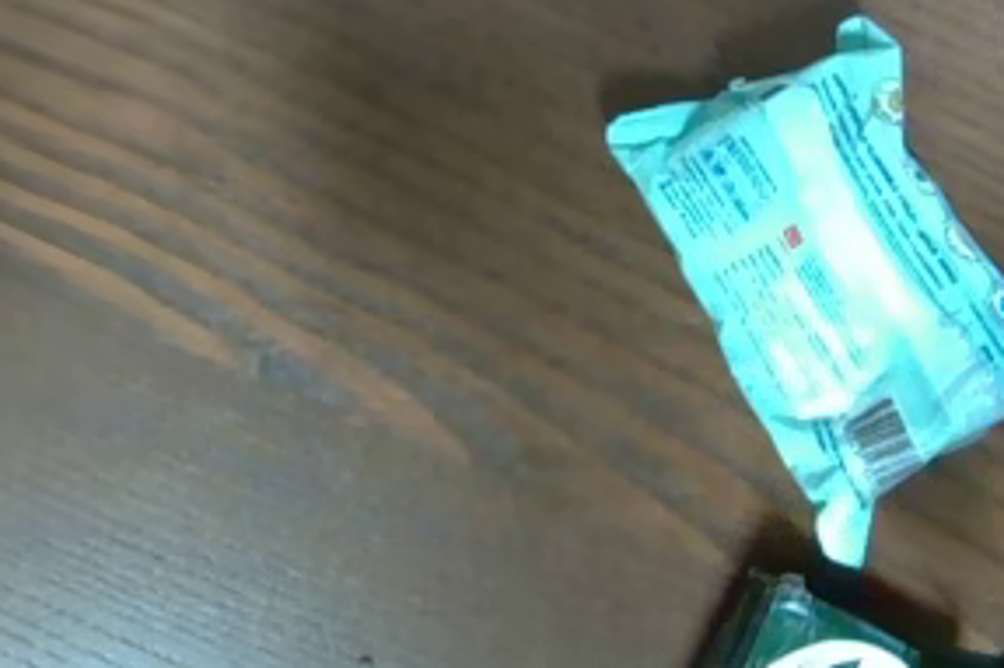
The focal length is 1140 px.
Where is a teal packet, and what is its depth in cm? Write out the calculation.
Location: (890, 354)
Edge pixels: (738, 86), (949, 450)
Apparent span = sqrt((949 - 738)**2 + (450 - 86)**2) = 421 px
Physical span ~ 10.1 cm
Distance = focal length * physical span / apparent span = 1140 * 10.1 / 421 = 27.3 cm
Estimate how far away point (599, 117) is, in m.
0.311
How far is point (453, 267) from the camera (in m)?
0.301
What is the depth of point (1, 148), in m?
0.294
